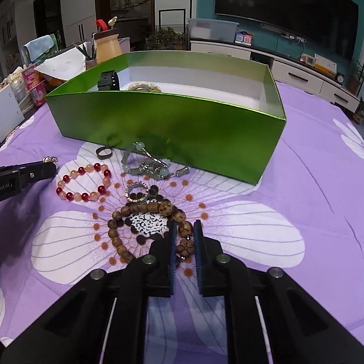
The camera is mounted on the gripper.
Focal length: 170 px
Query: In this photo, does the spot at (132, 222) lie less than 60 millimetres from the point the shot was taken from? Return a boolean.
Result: false
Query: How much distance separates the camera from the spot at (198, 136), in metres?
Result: Maybe 0.14 metres.
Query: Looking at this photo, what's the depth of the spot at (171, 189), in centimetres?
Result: Looks like 15 centimetres.
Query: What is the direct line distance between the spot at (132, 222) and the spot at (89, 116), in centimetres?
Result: That's roughly 12 centimetres.
